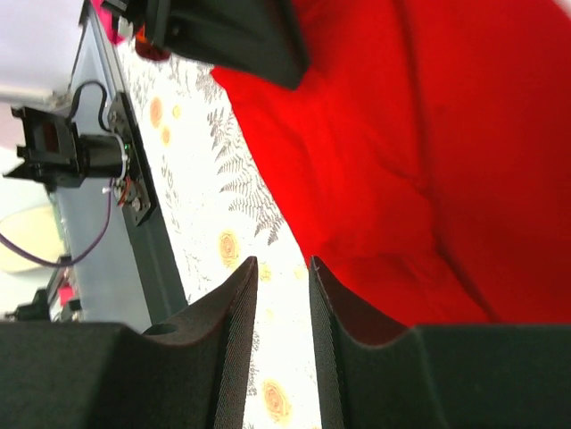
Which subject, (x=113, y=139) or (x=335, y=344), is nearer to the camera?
(x=335, y=344)

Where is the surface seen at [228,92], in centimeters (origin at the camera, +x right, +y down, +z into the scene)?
(-4.8, -10.6, 29.5)

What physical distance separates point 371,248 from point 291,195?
7.1cm

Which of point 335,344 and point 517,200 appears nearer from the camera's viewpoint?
point 335,344

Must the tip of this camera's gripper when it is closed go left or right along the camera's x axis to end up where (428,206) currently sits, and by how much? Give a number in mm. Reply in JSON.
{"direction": "right", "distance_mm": 78}

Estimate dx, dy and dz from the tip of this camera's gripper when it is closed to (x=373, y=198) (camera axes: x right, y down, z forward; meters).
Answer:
(0.051, -0.030, 0.051)

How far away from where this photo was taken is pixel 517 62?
158 millimetres

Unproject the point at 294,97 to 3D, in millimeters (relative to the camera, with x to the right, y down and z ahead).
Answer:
(6, -82, 239)

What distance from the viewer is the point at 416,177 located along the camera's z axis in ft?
0.629

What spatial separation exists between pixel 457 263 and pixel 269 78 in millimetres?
146

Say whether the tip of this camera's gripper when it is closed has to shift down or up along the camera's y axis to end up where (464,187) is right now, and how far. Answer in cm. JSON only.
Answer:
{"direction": "up", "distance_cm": 3.5}

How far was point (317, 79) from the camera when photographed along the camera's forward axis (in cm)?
22.4

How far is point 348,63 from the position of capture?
0.686 feet

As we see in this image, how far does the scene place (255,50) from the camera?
19.0cm

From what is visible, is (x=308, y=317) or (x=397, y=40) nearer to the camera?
(x=397, y=40)

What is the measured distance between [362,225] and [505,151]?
0.263 feet

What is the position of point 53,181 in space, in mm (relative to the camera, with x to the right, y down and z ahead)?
(-290, -46, 433)

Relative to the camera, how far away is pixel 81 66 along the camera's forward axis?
660 mm

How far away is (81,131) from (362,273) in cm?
67.8

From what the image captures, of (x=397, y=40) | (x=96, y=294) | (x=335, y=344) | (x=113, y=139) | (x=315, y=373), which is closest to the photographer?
(x=335, y=344)

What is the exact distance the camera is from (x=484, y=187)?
173 millimetres

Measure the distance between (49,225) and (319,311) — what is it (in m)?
2.384

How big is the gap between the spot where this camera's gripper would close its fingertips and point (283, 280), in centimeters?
14.7

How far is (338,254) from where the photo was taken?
0.220 metres

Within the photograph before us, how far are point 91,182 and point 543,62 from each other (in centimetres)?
70.6

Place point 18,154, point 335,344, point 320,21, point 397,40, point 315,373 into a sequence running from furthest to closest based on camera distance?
point 18,154
point 315,373
point 320,21
point 397,40
point 335,344

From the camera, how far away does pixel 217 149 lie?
348mm
